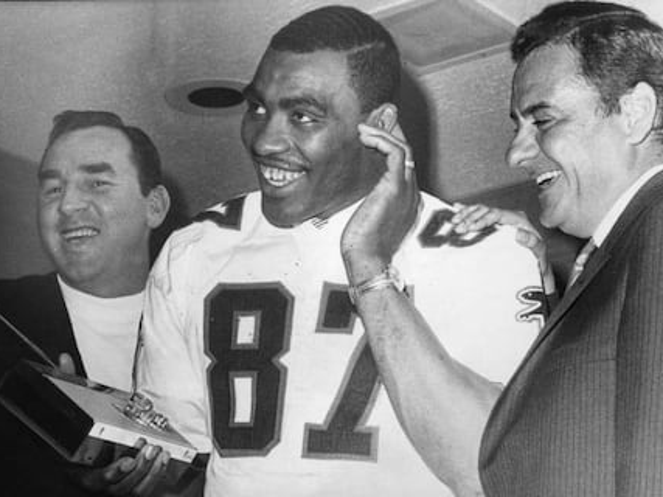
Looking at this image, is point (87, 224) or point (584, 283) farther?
point (87, 224)

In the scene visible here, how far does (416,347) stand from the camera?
214 cm

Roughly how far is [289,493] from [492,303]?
52 centimetres

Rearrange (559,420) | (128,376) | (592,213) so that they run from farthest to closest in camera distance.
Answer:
(128,376) → (592,213) → (559,420)

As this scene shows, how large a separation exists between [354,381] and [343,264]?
0.23 meters

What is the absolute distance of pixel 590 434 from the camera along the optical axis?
1710mm

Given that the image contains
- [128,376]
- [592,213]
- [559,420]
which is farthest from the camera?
[128,376]

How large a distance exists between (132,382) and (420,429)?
645 mm

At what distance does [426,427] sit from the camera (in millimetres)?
2145

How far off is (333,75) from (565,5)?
47cm

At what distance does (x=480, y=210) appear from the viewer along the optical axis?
2.34m

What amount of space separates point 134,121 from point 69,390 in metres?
0.66

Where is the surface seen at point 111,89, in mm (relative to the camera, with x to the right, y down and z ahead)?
(-500, -361, 2697)

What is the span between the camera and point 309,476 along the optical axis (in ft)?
7.29

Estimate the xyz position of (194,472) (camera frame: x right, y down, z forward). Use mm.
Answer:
(-264, 433, 2302)

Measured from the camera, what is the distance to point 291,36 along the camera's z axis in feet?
8.25

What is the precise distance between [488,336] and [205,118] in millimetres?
818

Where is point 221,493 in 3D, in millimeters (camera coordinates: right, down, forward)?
(-210, 465, 2271)

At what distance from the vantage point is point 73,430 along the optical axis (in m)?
2.28

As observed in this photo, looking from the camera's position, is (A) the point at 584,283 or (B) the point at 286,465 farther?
(B) the point at 286,465

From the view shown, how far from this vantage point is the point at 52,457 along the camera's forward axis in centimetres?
238

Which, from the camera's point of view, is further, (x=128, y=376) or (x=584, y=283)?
(x=128, y=376)

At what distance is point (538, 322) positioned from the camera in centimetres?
225
